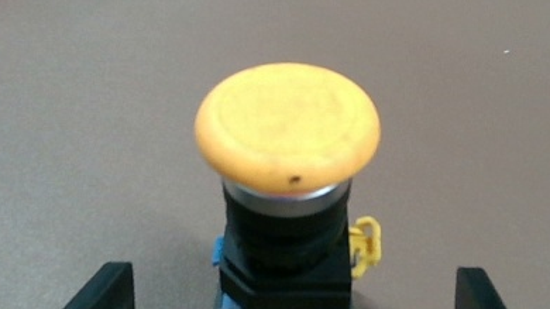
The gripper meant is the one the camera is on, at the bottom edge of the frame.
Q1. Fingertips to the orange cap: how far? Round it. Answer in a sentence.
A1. From the end effector fingertips to the orange cap it is 8 cm.

